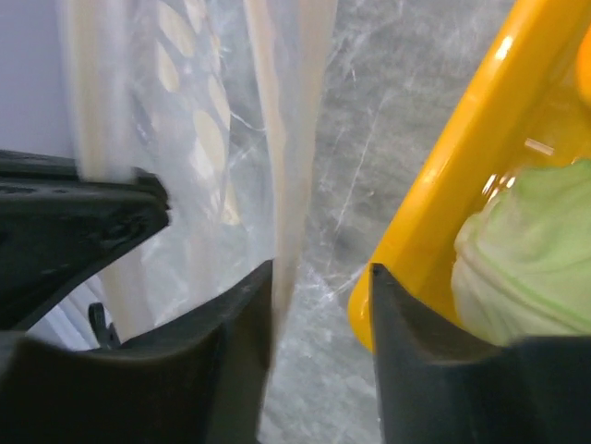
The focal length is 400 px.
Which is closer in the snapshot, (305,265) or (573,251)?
(573,251)

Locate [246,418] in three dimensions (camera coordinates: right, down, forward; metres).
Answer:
(-0.012, 0.048, 0.099)

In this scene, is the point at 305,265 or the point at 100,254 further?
the point at 305,265

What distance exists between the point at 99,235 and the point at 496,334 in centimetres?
13.8

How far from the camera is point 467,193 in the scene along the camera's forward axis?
0.646 ft

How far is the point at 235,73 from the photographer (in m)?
0.326

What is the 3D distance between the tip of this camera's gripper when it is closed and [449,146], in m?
0.080

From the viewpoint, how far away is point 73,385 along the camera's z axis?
0.042 metres

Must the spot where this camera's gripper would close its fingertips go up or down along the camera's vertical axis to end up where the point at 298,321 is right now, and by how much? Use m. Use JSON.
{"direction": "down", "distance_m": 0.052}

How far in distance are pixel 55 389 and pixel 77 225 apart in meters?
0.071

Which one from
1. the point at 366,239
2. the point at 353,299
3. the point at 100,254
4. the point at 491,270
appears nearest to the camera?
the point at 100,254

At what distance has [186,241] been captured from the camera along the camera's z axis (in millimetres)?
353

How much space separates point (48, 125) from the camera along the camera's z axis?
457 millimetres

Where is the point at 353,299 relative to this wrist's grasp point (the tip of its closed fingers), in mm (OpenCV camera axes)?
(18, 20, 46)

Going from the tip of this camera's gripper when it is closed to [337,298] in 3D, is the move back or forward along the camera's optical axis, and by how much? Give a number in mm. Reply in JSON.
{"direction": "forward", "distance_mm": 120}

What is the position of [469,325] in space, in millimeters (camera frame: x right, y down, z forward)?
(73, 43, 161)

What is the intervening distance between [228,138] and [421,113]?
0.517ft

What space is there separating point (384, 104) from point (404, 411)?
22.0cm

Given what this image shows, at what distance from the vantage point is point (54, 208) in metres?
0.096

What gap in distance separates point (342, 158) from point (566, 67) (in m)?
0.139

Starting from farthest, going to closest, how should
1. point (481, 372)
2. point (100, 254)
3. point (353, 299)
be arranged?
point (353, 299), point (100, 254), point (481, 372)

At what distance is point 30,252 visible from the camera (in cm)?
10.0

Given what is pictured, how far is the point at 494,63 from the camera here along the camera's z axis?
0.162 m

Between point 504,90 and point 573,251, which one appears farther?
point 504,90

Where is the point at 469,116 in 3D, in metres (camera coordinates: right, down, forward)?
(0.076, -0.046, 0.167)

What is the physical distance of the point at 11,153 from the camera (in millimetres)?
101

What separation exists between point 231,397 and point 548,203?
0.402ft
